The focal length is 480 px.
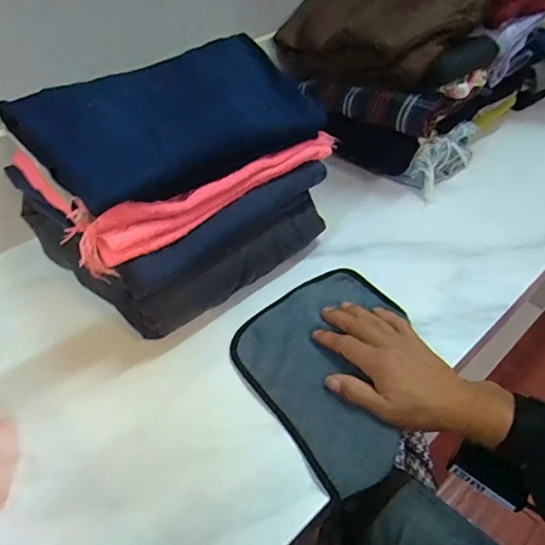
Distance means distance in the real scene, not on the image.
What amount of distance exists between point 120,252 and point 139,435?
0.174 m

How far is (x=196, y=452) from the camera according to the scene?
1.462 feet

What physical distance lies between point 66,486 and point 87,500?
0.079 feet

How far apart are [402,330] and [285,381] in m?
0.136

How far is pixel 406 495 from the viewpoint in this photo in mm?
657

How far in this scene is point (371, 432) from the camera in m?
0.448

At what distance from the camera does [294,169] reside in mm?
547

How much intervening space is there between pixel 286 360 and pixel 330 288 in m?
0.114

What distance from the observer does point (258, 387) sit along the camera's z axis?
0.484 m

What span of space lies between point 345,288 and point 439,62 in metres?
0.318

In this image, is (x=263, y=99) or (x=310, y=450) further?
(x=263, y=99)

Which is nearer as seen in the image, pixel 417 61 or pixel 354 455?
pixel 354 455

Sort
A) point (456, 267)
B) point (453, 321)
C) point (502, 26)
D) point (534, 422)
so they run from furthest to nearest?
point (502, 26) > point (456, 267) > point (453, 321) > point (534, 422)

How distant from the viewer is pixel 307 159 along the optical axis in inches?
21.59

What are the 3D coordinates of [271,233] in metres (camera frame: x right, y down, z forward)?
(-0.001, -0.045, 0.559)

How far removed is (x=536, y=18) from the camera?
72.0cm

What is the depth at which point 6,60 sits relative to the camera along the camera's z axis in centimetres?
53.2

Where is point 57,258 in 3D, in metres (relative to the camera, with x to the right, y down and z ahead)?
(-0.263, -0.017, 0.589)

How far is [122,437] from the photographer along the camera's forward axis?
1.486ft

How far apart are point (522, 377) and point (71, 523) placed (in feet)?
4.746

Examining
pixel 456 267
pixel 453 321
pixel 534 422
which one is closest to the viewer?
pixel 534 422

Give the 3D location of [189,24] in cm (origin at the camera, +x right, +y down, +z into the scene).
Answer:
(-11.0, -32.9, 64.2)

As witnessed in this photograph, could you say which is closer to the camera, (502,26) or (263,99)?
(263,99)
